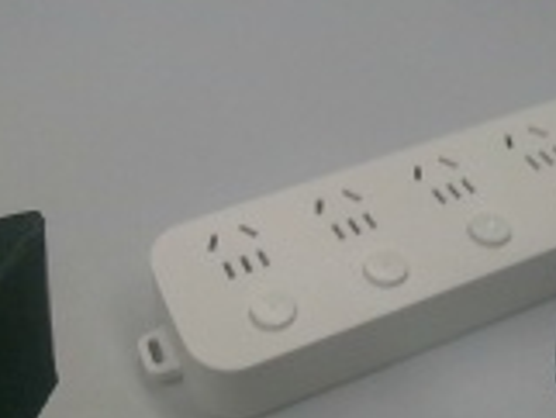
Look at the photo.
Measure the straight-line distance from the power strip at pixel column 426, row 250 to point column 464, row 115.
12.4 cm.
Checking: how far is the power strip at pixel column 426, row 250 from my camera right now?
26.4 cm.
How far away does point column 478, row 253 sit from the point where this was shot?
26.3 cm.
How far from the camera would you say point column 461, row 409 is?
25.7 cm.
